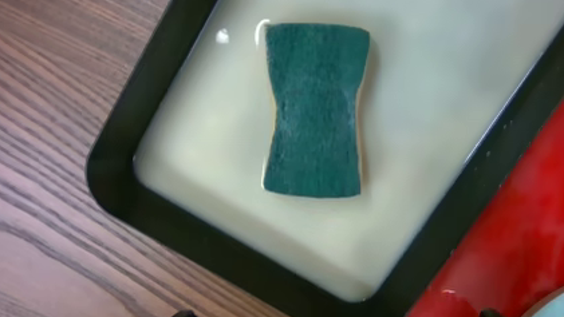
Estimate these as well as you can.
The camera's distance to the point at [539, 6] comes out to 23.0 centimeters.
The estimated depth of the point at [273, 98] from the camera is 25.6 centimeters.
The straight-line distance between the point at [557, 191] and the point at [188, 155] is 22.5 centimeters.
